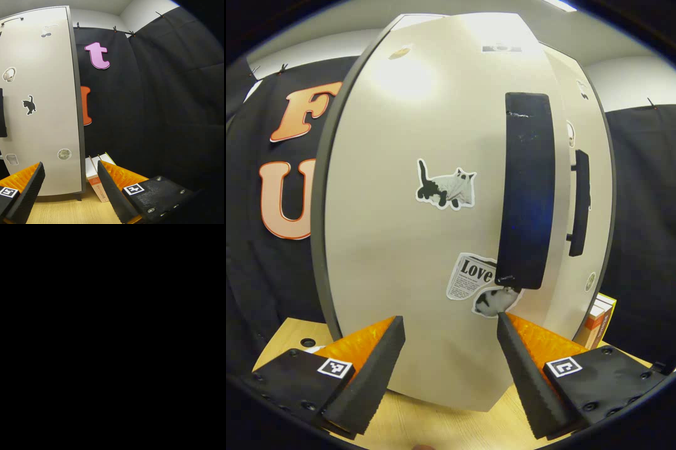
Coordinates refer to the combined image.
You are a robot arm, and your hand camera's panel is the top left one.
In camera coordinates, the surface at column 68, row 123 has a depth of 0.313 m.
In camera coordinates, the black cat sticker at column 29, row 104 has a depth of 0.252 m.
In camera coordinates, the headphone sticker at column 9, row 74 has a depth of 0.211 m.
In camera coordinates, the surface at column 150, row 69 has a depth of 0.873 m.
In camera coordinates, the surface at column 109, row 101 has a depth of 0.809 m.
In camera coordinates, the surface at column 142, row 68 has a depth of 0.932 m.
